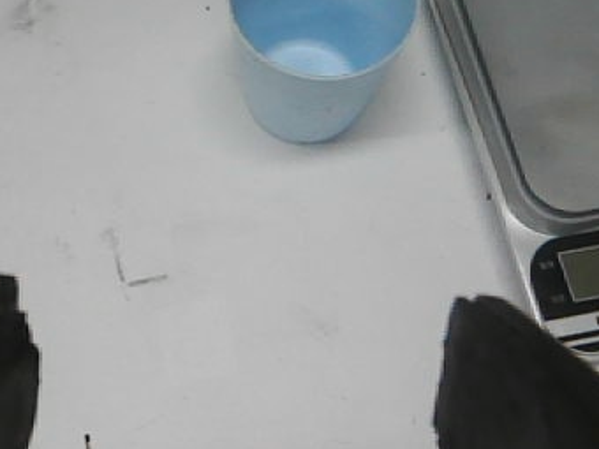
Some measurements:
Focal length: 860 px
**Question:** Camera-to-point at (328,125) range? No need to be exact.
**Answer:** 15 inches.

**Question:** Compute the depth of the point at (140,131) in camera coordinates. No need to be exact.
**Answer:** 16 inches.

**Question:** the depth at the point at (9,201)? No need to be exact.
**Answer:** 15 inches.

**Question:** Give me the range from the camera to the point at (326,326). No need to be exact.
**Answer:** 15 inches.

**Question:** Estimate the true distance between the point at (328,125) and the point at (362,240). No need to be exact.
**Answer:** 2 inches.

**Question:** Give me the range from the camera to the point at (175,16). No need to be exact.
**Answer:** 16 inches.

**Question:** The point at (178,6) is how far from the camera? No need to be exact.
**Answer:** 16 inches.

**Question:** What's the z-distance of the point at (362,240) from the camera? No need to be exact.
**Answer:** 15 inches.

